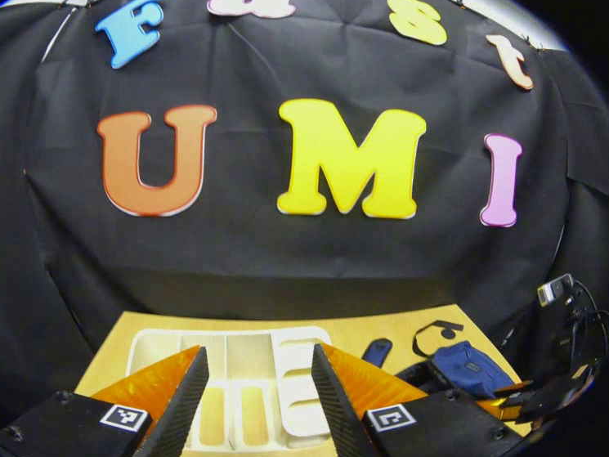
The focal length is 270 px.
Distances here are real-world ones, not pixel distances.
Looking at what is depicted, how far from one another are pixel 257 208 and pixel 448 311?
72.9 cm

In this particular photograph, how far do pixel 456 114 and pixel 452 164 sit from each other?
146 mm

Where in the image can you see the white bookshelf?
[244, 385]

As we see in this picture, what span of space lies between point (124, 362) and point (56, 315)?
32.7 centimetres

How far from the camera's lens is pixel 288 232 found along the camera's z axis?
57.1cm

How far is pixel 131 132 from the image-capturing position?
42.9cm

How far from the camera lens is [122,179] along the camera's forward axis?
0.460 m

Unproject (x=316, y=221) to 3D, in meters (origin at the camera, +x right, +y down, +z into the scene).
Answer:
(0.027, -0.018, 0.564)

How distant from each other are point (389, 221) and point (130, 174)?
59.6 centimetres

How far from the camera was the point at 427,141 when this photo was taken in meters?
0.510

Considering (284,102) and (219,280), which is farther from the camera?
(219,280)

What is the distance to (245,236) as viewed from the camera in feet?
1.856

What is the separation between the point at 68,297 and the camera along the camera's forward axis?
51.6cm

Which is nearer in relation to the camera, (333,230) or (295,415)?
(295,415)

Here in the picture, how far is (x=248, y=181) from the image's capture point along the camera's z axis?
1.705 feet

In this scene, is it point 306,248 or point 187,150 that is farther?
point 306,248

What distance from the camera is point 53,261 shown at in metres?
0.453

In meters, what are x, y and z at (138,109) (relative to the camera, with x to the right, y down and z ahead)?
(-0.347, -0.304, 0.423)

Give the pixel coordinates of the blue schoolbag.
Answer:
[468, 365]
